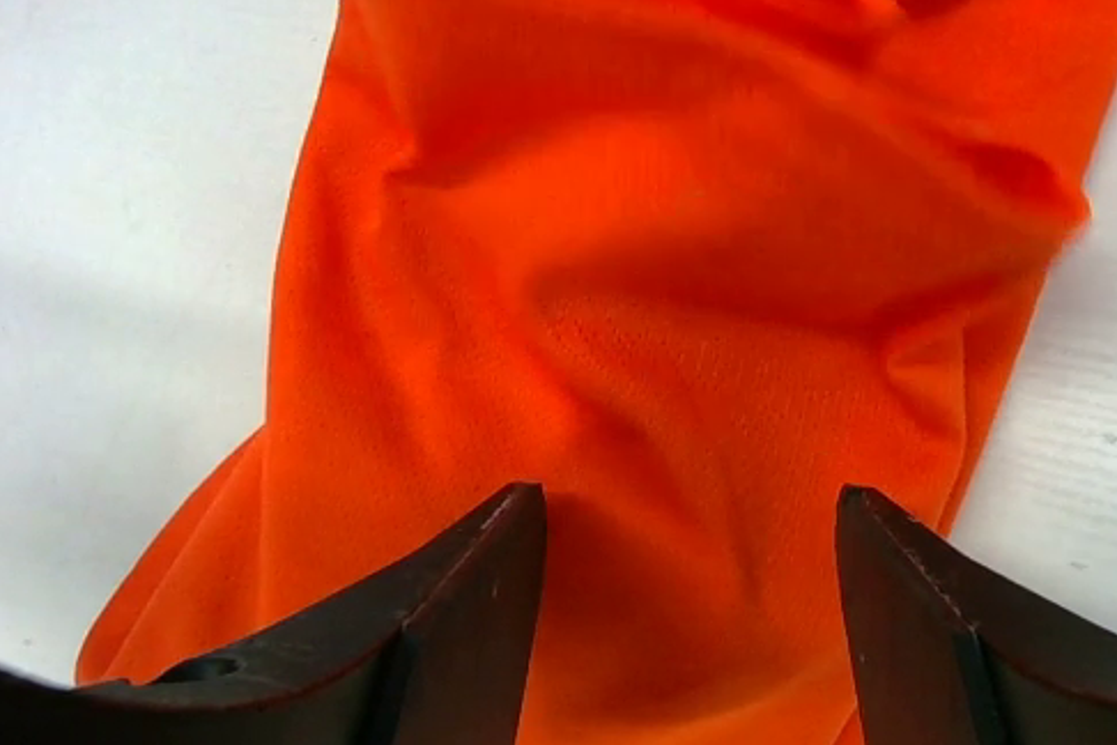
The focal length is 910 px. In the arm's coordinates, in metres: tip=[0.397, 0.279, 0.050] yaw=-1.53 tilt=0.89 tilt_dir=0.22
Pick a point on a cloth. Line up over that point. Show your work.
Cloth: at (686, 196)
Where the gripper would land: (687, 504)
Error right in the image ≈ 0.003 m
Error up in the image ≈ 0.048 m
Image right, in the arm's axes = (cos(yaw), sin(yaw)) = (cos(-1.53), sin(-1.53)) = (0.041, -0.999)
Image up, in the arm's axes = (-sin(yaw), cos(yaw)) = (0.999, 0.041)
Move = error right × image right + error up × image up = 0.003 × (0.041, -0.999) + 0.048 × (0.999, 0.041) = (0.048, -0.001) m
Target = tip + move = (0.397, 0.279) + (0.048, -0.001) = (0.445, 0.278) m
Distance to move = √(0.048² + (-0.001)²) = 0.048 m
Already lined up (within 0.02 m)? 0.048 ≥ 0.02, so no
